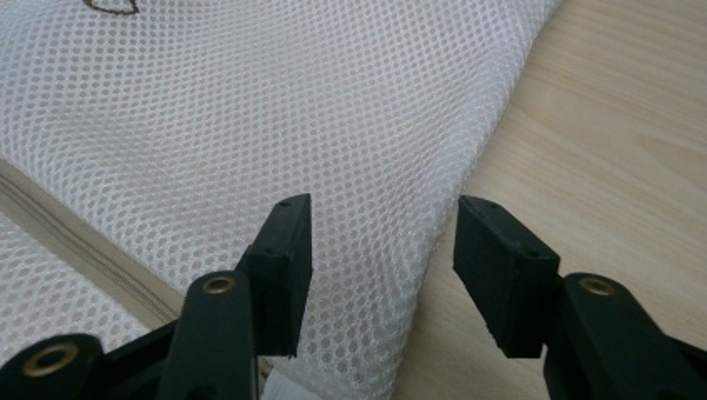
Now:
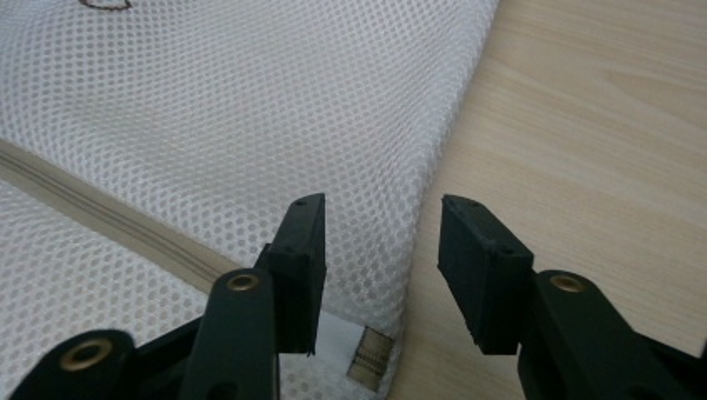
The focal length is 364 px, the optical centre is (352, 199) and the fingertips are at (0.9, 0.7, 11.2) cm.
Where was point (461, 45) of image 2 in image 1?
[491, 83]
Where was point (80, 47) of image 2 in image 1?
[77, 51]
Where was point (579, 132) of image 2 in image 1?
[605, 201]
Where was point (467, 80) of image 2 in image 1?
[496, 120]
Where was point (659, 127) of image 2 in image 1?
[694, 205]
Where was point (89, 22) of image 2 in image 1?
[90, 25]
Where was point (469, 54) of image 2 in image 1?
[500, 92]
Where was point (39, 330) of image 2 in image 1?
out of view
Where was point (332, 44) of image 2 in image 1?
[347, 74]
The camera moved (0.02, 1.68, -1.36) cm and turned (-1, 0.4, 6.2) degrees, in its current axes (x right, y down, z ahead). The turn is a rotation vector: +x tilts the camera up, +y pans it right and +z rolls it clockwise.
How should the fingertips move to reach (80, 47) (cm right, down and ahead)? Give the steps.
In image 1: (77, 51)
Lens distortion: small
Corrected for the turn = (77, 51) rotated by (1, -0.4, -6.2) degrees = (56, 74)
Parallax in y = 74 - 47 = 27 px
Pixels from centre = 74 - 199 = -125 px
Depth = (focal length * move down - pixels from centre * move ahead) / parallax = (364 * 1.68 - (-125) * (-1.36)) / 27 = (611.52 - 170) / 27 = 441.52 / 27 = 16.4 cm
Right of the camera: about -12.4 cm
Down from the camera: about -6.9 cm
From the fingertips = (right, down, depth) - fingertips = (-12.4, -6.9, 16.4) - (0.9, 0.7, 11.2) = (-13.3, -7.6, 5.2) cm
Between the fingers? no
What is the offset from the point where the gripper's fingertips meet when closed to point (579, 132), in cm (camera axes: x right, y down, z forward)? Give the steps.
In image 1: (605, 201)
Lens distortion: small
Corrected for the turn = (605, 201) rotated by (1, -0.4, -6.2) degrees = (600, 168)
Parallax in y = 168 - 132 = 36 px
Pixels from centre = 168 - 199 = -31 px
Depth = (focal length * move down - pixels from centre * move ahead) / parallax = (364 * 1.68 - (-31) * (-1.36)) / 36 = (611.52 - 42.16) / 36 = 569.36 / 36 = 15.8 cm
Right of the camera = (x - centre x) * depth / focal length = (579 - 352) * 15.8 / 364 = 9.9 cm
Down from the camera = (y - centre y) * depth / focal length = (132 - 199) * 15.8 / 364 = -2.9 cm
From the fingertips = (right, down, depth) - fingertips = (9.9, -2.9, 15.8) - (0.9, 0.7, 11.2) = (9.0, -3.6, 4.6) cm
Between the fingers? no
